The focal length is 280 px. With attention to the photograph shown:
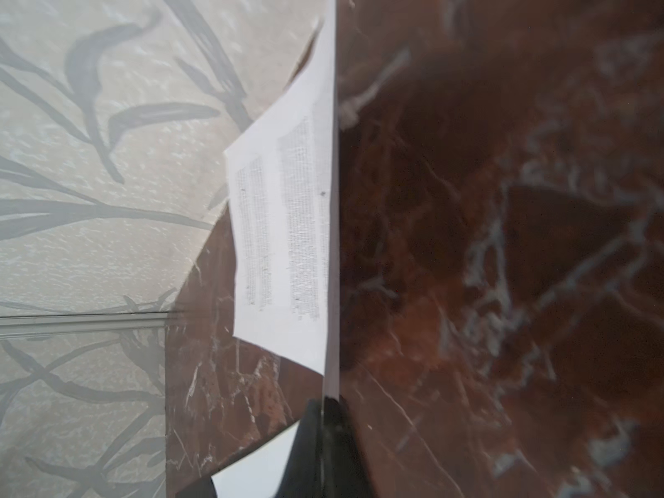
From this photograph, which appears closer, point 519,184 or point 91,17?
point 519,184

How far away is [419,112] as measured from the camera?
0.16 metres

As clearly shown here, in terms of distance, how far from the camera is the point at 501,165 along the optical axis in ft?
0.41

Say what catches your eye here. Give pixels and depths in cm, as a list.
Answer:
- loose sheet (283, 224): 26.5 cm

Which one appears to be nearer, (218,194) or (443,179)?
(443,179)

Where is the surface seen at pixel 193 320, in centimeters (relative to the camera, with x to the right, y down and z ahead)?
(-23.9, 11.5, 47.1)

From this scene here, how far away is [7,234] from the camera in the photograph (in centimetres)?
38.0

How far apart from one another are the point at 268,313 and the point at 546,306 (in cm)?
22.0

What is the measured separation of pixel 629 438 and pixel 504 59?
5.49 inches

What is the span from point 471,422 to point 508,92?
0.445 feet

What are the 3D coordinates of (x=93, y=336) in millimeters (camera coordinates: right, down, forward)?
(-563, 193, 630)

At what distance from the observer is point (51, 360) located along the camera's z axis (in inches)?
22.47

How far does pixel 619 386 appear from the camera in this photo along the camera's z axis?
94mm

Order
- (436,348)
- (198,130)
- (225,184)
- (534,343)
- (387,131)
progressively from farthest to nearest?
1. (225,184)
2. (198,130)
3. (387,131)
4. (436,348)
5. (534,343)

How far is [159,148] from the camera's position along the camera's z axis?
1.116 ft

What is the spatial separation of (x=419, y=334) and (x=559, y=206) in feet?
0.26

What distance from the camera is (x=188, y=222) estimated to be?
1.518ft

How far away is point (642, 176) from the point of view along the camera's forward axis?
0.10 metres
